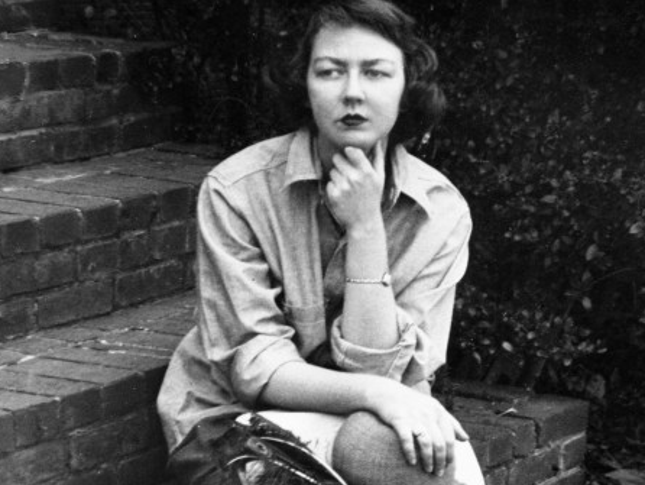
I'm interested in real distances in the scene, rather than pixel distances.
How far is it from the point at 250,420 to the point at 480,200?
1576mm

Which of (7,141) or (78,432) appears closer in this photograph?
(78,432)

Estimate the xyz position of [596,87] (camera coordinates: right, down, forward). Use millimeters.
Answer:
(756, -427, 4507)

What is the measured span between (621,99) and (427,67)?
3.96 feet

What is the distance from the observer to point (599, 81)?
4511 mm

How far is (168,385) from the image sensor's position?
11.4 ft

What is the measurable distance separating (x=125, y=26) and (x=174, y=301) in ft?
4.02

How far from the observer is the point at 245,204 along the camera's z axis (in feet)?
10.9

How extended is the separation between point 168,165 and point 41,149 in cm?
37

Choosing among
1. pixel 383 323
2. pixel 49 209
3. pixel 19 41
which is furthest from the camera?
pixel 19 41

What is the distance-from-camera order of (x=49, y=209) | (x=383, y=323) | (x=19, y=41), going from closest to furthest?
(x=383, y=323) < (x=49, y=209) < (x=19, y=41)

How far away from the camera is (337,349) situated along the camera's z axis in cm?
325

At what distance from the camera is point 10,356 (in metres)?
3.75

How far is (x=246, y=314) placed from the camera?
3.25 m

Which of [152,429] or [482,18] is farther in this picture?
[482,18]

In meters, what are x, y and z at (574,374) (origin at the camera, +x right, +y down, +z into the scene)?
(0.73, 0.38, 4.72)

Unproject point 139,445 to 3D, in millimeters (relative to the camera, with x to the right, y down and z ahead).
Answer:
(-401, 444, 3603)

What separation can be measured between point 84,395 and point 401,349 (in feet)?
2.30

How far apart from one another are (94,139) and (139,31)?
1.79ft

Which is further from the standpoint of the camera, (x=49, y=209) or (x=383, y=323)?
(x=49, y=209)

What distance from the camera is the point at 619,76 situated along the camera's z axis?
14.8ft

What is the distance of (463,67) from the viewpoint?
14.8 ft

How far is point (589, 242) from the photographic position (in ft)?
14.9
